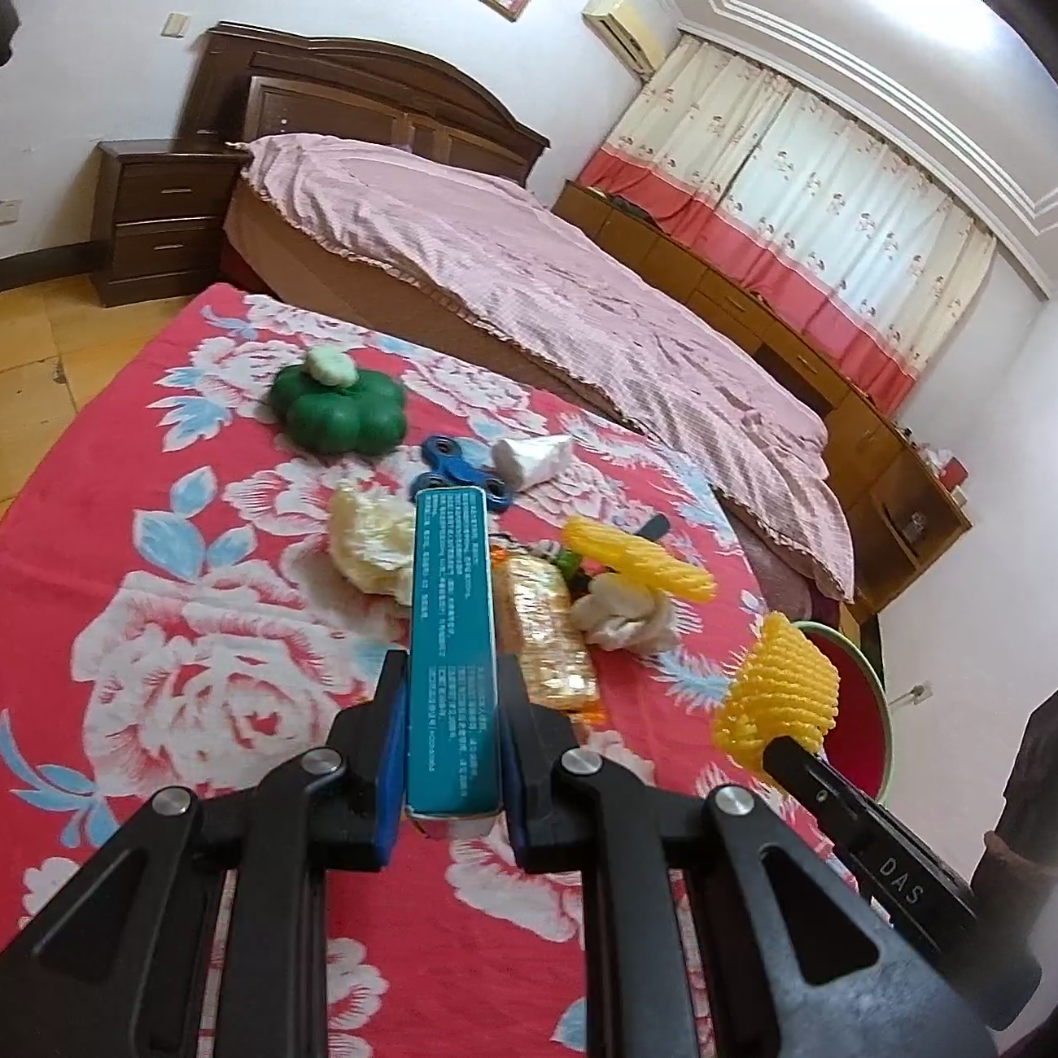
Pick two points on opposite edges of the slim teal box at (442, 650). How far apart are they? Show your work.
Real size ≈ 1.8 cm
Endpoints: (409, 651), (496, 649)
Size in the image = √((496 − 409)² + (651 − 649)²) = 87 px
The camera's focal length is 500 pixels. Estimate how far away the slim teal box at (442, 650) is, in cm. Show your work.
Distance from the camera = focal length × real size / size in the image = 500 × 1.8 / 87 = 10.3 cm
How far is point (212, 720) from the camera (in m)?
0.172
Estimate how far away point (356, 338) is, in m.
0.415
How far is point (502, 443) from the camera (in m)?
0.340
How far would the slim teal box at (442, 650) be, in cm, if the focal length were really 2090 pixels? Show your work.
Distance from the camera = focal length × real size / size in the image = 2090 × 1.8 / 87 = 43.2 cm
